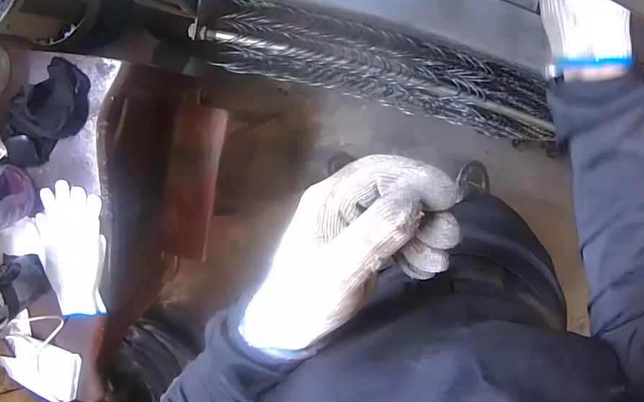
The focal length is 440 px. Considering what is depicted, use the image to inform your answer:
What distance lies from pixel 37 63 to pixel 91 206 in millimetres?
271

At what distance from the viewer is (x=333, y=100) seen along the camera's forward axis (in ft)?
4.34

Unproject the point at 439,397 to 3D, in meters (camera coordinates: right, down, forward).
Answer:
(0.068, 0.115, 0.234)

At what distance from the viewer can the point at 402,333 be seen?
302 millimetres

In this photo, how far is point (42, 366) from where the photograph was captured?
72.4 centimetres

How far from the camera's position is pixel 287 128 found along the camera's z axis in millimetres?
1345

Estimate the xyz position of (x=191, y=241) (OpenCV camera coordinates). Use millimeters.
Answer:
(-306, 95, 1002)

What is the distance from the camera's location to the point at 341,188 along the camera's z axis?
25.0cm

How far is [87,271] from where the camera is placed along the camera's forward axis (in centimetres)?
67.4

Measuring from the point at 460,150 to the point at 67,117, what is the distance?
1117mm

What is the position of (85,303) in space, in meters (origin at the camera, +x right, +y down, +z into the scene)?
(-0.415, 0.180, 0.679)

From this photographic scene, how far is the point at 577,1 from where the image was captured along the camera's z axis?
0.21m

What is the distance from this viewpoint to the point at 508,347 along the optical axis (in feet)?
0.84

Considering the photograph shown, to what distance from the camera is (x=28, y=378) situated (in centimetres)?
73.5

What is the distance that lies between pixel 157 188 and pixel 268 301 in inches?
34.57
